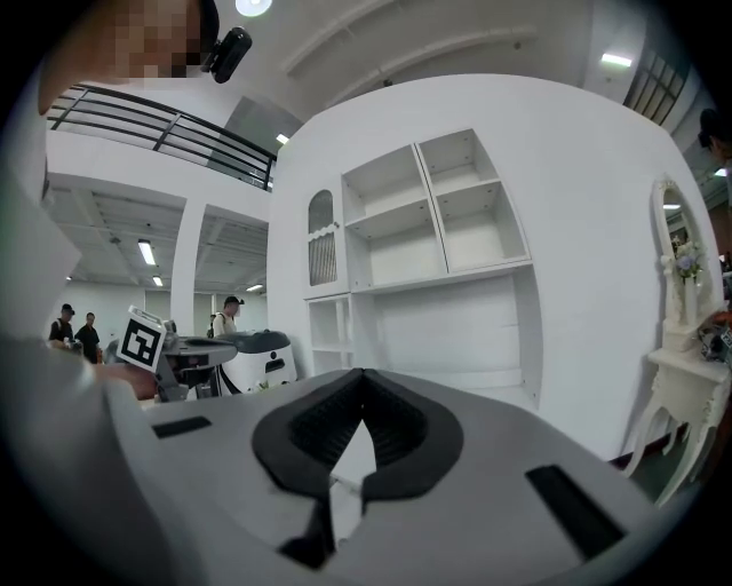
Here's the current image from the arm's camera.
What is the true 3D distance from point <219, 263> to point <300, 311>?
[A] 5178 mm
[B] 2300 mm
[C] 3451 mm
[C]
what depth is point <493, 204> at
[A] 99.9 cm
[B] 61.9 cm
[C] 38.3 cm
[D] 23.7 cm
[B]
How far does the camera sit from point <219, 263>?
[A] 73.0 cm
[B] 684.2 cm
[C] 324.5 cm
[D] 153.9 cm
[C]
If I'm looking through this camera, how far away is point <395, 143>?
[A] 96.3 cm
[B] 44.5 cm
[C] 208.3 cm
[A]
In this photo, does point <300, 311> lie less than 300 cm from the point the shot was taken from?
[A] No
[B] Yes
[B]
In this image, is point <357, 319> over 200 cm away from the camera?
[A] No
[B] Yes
[A]
